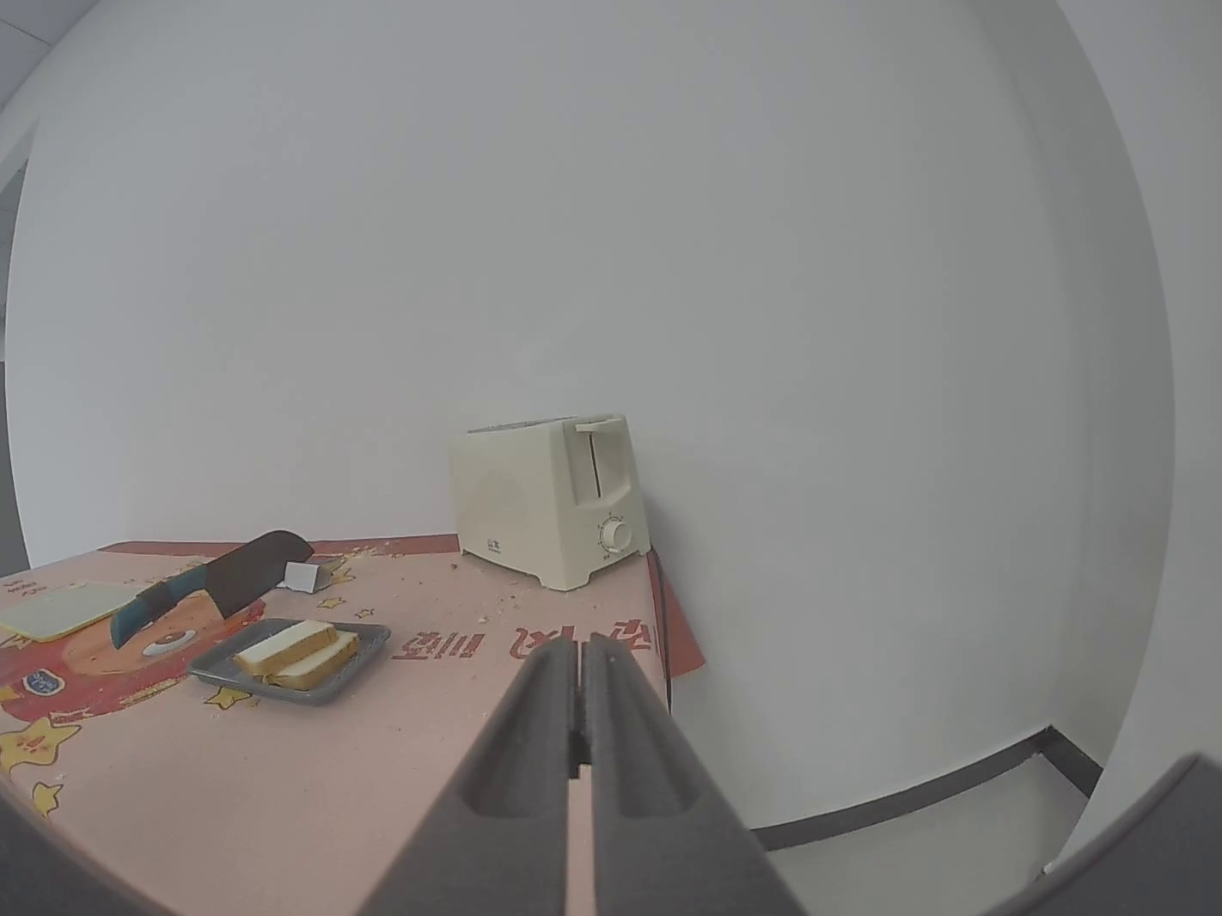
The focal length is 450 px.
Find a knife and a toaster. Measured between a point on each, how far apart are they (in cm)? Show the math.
Knife: pixel (237, 577), depth ≈ 41.1 cm
Toaster: pixel (546, 494), depth ≈ 42.7 cm
Gap in the image plane ≈ 37.3 cm
Depth gap = 42.7 − 41.1 = 1.6 cm
Straight-line distance = √(gap in the image plane² + depth gap²) = √(37.3² + 1.6²) = 37.3 cm
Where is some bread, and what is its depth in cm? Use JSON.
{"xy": [289, 645], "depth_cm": 28.0}
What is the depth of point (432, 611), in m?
0.424
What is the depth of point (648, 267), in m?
0.648
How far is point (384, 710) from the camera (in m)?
0.252
